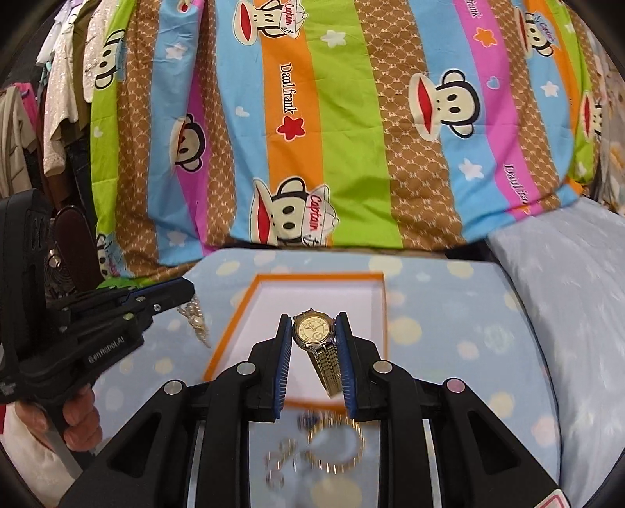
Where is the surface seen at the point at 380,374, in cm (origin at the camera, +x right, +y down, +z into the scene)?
(2.1, 3.5, 6.8)

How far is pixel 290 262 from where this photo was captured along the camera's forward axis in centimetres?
46.6

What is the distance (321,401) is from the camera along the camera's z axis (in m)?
0.23

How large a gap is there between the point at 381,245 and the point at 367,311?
20.3 centimetres

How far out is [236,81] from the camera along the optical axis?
475mm

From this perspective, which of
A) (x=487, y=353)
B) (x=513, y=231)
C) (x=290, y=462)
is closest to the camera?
(x=290, y=462)

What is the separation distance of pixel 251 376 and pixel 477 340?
11.85 inches

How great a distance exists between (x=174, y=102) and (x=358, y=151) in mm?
517

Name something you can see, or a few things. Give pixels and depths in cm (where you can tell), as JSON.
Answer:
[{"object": "box", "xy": [231, 332], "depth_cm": 30.8}, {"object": "striped cartoon quilt", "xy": [332, 136], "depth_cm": 51.1}, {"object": "gold watch", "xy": [312, 330], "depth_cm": 11.1}, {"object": "pearls", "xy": [195, 319], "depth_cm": 17.9}, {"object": "gold chain bracelet", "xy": [337, 449]}]

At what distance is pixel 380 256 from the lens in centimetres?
43.6

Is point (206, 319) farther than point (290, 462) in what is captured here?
Yes

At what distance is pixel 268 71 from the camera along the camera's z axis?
18.58 inches

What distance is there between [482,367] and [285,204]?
491 mm

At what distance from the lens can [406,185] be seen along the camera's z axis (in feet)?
1.56

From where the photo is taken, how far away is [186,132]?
0.58 m

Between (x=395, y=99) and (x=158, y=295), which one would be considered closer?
(x=158, y=295)

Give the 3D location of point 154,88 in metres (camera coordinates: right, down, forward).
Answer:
(-0.424, -0.461, 0.409)

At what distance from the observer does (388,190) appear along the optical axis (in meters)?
0.49
